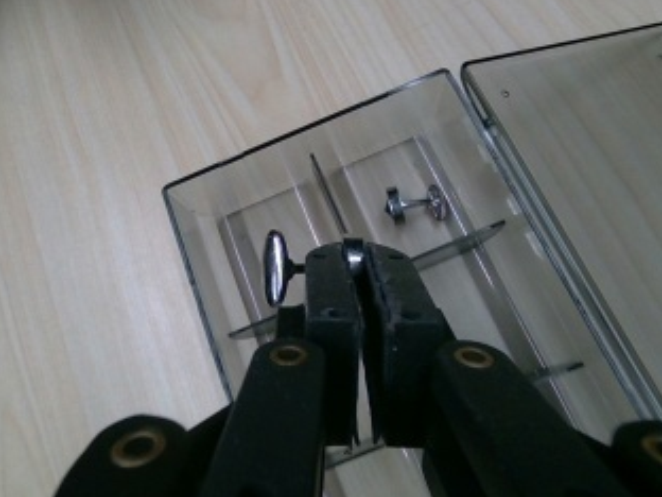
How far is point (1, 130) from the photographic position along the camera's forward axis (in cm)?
24.7

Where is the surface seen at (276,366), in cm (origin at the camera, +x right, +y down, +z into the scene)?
(-0.8, 1.7, 6.7)

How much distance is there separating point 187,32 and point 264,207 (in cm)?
11.7

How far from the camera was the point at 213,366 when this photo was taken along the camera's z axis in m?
0.206

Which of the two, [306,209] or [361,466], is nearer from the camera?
[361,466]

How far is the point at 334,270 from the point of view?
9.4cm

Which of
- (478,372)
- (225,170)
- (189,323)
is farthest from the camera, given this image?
(189,323)

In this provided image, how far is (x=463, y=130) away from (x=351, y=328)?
170 mm

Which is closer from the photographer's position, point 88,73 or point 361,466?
point 361,466

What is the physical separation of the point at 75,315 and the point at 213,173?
0.344 feet

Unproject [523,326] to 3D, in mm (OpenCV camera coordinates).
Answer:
(80, 33, 198)

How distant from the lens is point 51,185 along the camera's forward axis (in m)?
0.236

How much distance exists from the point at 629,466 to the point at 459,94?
0.154 meters

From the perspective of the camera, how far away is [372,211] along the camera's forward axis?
0.709 ft

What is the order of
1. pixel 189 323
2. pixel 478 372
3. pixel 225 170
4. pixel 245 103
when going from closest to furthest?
pixel 478 372 < pixel 225 170 < pixel 189 323 < pixel 245 103

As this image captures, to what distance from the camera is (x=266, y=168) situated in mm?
198

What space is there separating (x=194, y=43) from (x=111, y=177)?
0.088 meters

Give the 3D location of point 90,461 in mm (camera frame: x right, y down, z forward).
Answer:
(-28, 25, 52)

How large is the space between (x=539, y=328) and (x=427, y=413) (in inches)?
5.59

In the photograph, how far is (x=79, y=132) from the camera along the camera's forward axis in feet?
0.796

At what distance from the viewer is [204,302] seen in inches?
6.68

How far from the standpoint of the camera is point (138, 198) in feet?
0.754

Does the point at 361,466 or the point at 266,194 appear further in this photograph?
the point at 266,194
